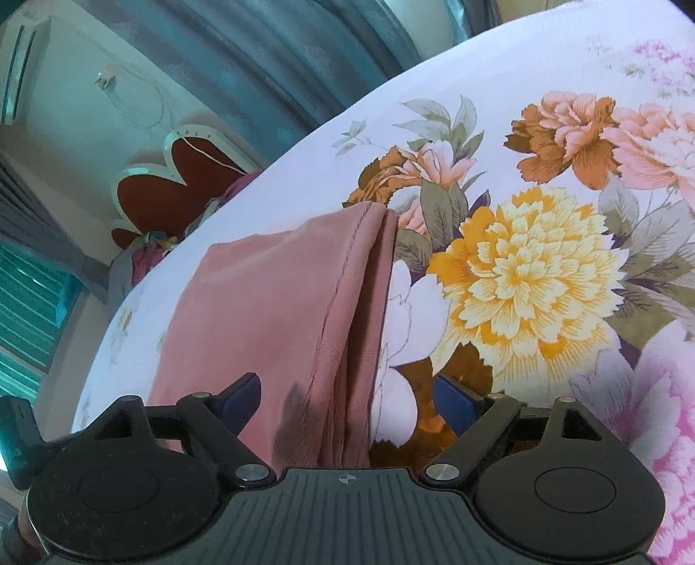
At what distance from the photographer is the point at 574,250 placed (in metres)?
0.13

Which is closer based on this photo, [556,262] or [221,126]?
[556,262]

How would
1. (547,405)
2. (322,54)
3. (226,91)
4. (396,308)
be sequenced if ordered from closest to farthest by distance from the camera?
1. (547,405)
2. (396,308)
3. (322,54)
4. (226,91)

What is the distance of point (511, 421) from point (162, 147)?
181.8 centimetres

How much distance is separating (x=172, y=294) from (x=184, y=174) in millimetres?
1258

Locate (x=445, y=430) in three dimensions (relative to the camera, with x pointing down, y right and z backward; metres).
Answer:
(0.059, 0.046, -0.137)

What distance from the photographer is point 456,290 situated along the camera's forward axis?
0.559 ft

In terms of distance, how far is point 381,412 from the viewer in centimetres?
16.3

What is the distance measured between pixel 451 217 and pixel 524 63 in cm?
20.6

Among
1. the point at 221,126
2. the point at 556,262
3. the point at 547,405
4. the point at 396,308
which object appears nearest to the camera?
the point at 547,405

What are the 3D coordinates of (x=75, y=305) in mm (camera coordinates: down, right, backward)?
(21, -1943, -1742)

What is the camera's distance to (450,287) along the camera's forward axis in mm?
174

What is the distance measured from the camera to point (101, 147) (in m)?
1.32

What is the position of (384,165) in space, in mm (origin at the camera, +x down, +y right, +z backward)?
(-124, 35, -276)

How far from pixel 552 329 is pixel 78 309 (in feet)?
8.47

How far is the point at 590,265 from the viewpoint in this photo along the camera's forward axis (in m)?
0.12

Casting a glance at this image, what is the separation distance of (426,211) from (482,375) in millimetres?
124

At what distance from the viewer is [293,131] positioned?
119.0 cm

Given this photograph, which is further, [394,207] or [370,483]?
[394,207]

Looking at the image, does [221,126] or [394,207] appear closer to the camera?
[394,207]

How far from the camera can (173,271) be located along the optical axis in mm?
586

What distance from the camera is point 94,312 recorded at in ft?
5.95

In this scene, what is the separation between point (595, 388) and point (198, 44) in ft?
4.66
